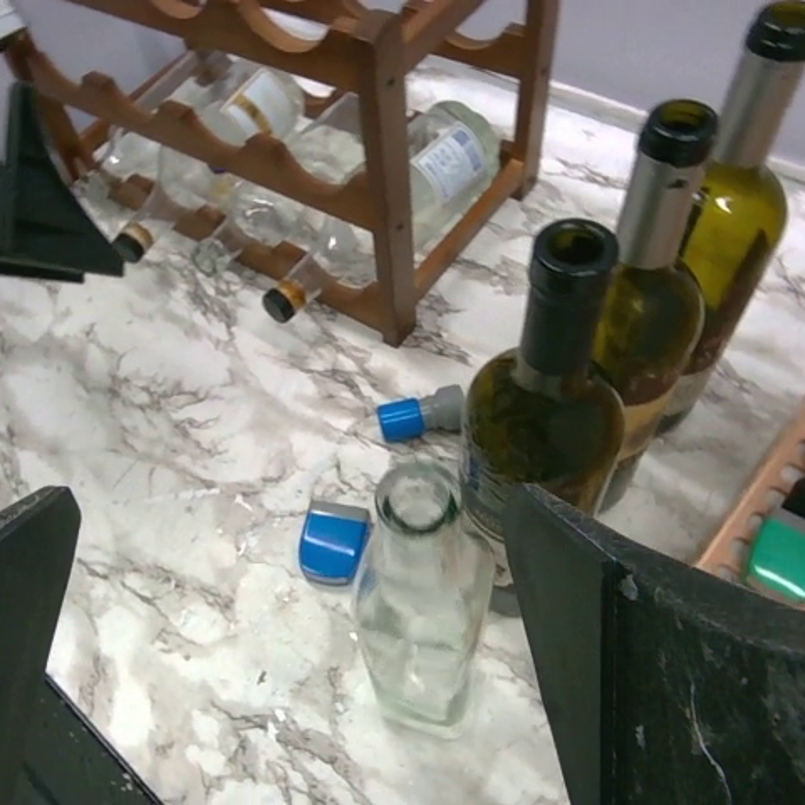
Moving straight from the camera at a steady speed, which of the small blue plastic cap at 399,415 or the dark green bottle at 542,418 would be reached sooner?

the dark green bottle

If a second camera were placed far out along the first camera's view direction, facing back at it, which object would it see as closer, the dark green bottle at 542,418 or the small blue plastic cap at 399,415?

the small blue plastic cap

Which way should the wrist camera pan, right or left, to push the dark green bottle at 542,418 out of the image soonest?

left

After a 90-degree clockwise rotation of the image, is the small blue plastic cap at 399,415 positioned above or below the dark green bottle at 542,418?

above

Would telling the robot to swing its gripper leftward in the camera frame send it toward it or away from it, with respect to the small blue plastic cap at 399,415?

away from it

